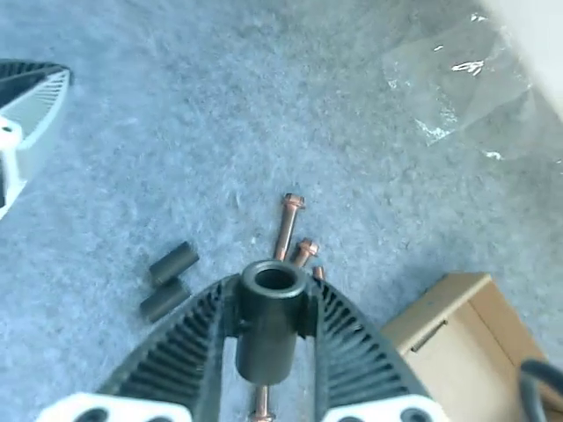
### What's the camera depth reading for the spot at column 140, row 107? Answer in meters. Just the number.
0.316

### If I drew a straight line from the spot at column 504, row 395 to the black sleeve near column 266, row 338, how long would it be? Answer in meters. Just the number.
0.324

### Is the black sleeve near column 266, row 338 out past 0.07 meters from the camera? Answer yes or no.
Yes.

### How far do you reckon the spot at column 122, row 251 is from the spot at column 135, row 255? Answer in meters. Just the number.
0.010

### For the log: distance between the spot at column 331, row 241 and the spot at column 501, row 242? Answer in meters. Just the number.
0.164

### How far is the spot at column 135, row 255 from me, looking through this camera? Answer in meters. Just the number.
0.300

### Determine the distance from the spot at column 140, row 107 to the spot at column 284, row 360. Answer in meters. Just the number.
0.263

